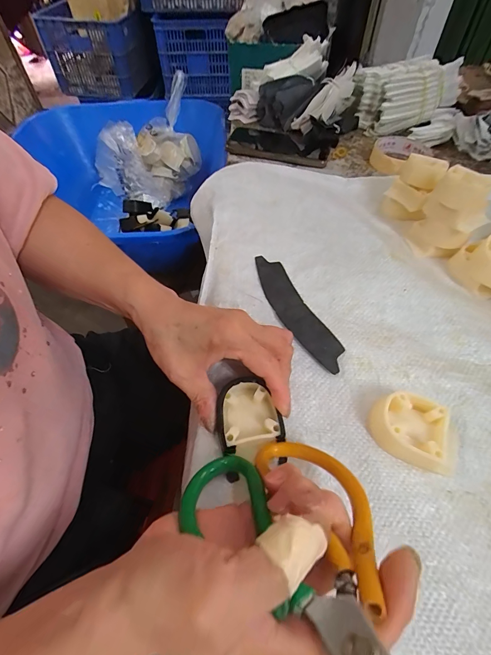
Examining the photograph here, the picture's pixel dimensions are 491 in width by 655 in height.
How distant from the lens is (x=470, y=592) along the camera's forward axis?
7.27 inches

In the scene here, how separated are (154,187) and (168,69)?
1.184 metres

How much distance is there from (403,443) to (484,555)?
7.7 cm

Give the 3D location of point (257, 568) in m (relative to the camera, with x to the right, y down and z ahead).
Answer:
(0.005, 0.091, 0.117)

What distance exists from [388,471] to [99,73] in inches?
82.67

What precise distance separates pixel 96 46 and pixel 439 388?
6.671 ft

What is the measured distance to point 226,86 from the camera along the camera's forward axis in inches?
62.01

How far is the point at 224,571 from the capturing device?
0.117 m

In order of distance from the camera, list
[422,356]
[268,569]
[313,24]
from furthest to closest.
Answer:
[313,24] → [422,356] → [268,569]

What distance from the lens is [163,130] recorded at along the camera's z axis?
2.534 ft

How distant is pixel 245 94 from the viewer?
0.555m

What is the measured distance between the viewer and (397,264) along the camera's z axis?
33.3cm

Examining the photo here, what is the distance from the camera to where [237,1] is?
54.41 inches

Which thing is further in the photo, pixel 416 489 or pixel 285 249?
pixel 285 249

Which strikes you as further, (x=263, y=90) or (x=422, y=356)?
(x=263, y=90)

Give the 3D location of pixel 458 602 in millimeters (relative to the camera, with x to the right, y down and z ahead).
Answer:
(125, 161, 182)

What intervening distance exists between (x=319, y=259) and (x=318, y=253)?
0.011 meters

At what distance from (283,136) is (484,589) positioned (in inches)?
24.03

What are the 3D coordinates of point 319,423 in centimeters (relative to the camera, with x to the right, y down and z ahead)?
(5.9, 7.6, 24.5)

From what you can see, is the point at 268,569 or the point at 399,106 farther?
the point at 399,106

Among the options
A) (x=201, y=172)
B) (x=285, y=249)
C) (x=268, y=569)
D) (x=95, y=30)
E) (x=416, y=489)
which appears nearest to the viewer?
(x=268, y=569)

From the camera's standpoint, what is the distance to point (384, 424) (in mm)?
225

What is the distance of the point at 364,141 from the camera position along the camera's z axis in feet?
1.794
